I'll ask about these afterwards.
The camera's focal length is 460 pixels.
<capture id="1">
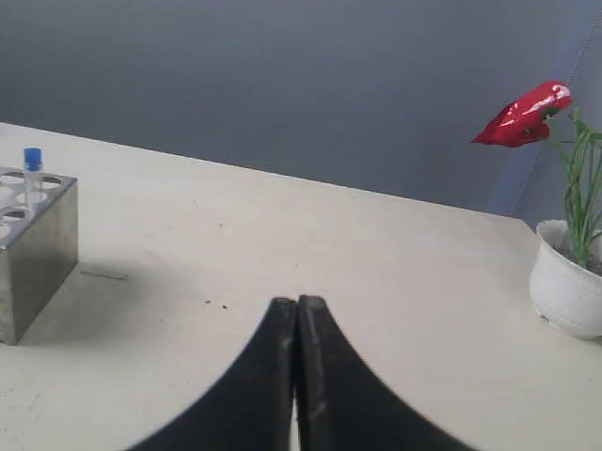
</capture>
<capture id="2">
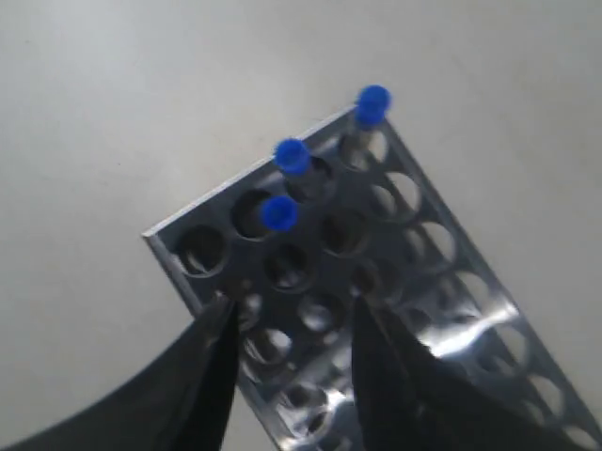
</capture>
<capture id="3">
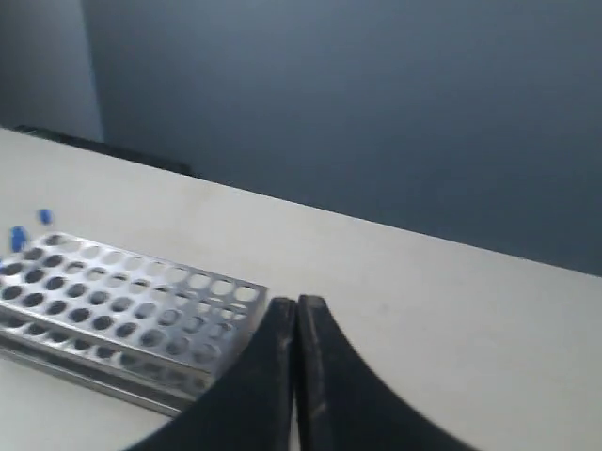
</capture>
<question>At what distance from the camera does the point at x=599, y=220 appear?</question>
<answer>Around 0.871 meters.</answer>
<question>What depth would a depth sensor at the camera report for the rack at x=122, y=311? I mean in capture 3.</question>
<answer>Around 0.435 meters.</answer>
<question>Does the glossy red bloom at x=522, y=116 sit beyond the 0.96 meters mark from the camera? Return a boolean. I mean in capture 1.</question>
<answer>False</answer>
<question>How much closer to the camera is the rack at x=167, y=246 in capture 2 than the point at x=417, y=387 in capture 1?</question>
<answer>0.194 meters.</answer>
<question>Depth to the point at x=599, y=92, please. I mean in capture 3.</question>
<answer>Around 0.768 meters.</answer>
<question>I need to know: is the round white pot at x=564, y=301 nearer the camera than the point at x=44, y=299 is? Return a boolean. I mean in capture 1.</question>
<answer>False</answer>
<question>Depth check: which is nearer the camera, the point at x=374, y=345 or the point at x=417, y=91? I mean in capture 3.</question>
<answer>The point at x=374, y=345.</answer>
